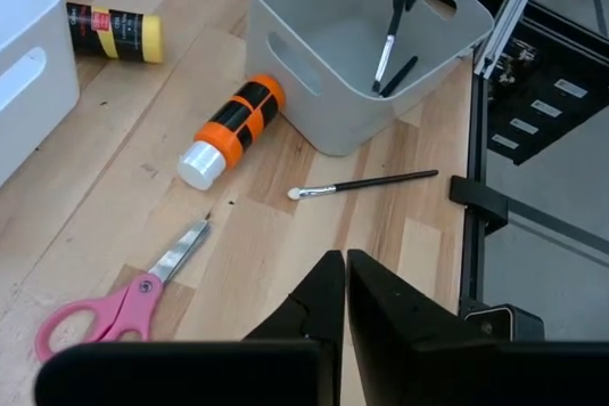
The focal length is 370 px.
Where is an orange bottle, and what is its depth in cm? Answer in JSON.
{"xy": [230, 131], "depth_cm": 25.2}
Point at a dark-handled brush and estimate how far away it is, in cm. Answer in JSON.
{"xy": [298, 193], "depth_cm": 28.1}
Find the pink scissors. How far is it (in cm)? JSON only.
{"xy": [122, 309], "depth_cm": 20.8}
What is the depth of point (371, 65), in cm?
36.7
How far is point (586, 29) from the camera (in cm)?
51.2
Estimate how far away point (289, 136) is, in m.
0.306
